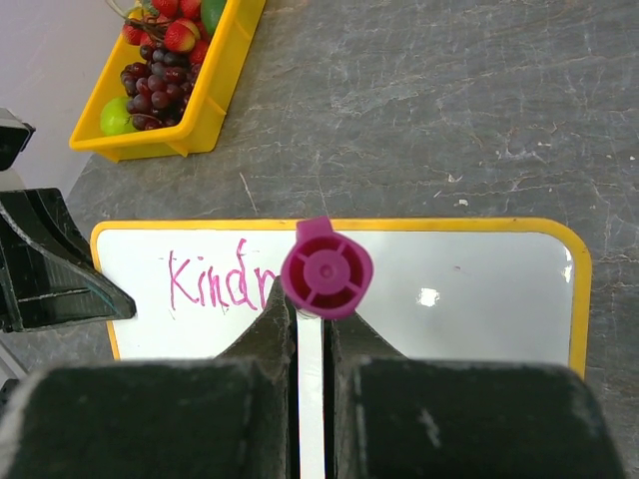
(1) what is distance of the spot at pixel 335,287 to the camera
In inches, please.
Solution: 3 inches
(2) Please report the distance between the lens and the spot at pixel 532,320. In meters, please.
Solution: 0.16 meters
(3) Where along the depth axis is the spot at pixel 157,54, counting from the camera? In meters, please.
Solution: 0.53 meters
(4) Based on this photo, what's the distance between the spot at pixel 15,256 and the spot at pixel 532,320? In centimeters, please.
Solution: 32 centimeters
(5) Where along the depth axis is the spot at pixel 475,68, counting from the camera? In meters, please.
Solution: 0.36 meters
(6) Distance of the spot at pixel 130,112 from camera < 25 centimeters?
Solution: no
